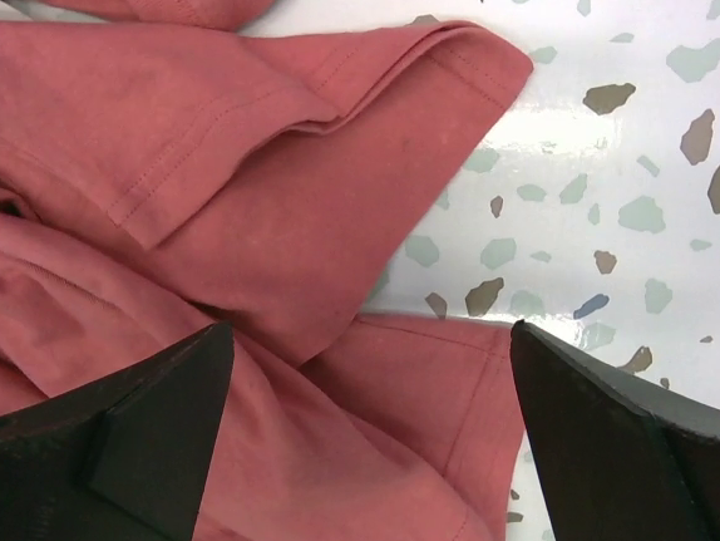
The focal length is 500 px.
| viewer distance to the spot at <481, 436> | 221 millimeters |
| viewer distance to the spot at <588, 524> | 94 millimeters |
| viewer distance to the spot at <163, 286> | 187 millimeters |
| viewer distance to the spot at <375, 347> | 216 millimeters |
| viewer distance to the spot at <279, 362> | 192 millimeters |
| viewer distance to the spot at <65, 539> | 72 millimeters |
